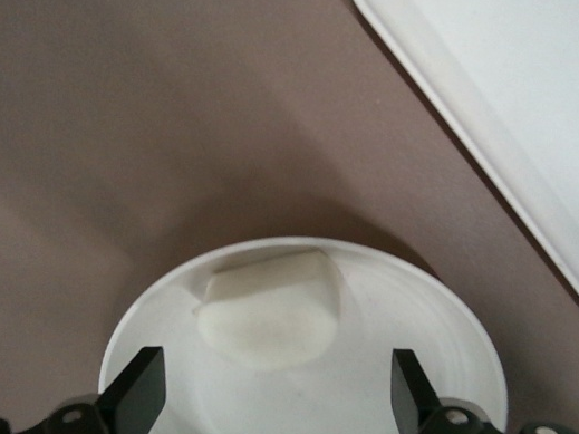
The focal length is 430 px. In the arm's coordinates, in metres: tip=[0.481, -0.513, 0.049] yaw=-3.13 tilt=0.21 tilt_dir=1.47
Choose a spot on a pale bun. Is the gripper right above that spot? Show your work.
Pale bun: pixel (270, 311)
Spot straight below the gripper: (284, 325)
Offset right in the picture ≈ -0.007 m
Offset up in the picture ≈ 0.007 m
Picture right, in the arm's axes = (cos(yaw), sin(yaw)) = (cos(-3.13), sin(-3.13)) = (-1.000, -0.012)
Picture up, in the arm's axes = (-sin(yaw), cos(yaw)) = (0.012, -1.000)
Move = offset right × picture right + offset up × picture up = -0.007 × (-1.000, -0.012) + 0.007 × (0.012, -1.000) = (0.007, -0.007) m
Goal = tip + move = (0.481, -0.513) + (0.007, -0.007) = (0.488, -0.520) m
Distance to move = √(0.007² + (-0.007)²) = 0.010 m
Lined up (within 0.02 m)? 0.010 < 0.02, so yes
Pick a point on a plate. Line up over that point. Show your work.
Plate: pixel (314, 422)
Spot straight below the gripper: (284, 325)
Offset right in the picture ≈ 0.012 m
Offset up in the picture ≈ -0.071 m
Picture right, in the arm's axes = (cos(yaw), sin(yaw)) = (cos(-3.13), sin(-3.13)) = (-1.000, -0.012)
Picture up, in the arm's axes = (-sin(yaw), cos(yaw)) = (0.012, -1.000)
Move = offset right × picture right + offset up × picture up = 0.012 × (-1.000, -0.012) + (-0.071) × (0.012, -1.000) = (-0.013, 0.071) m
Goal = tip + move = (0.481, -0.513) + (-0.013, 0.071) = (0.468, -0.442) m
Distance to move = √((-0.013)² + 0.071²) = 0.072 m
Lined up already (within 0.02 m)? 0.072 ≥ 0.02, so no
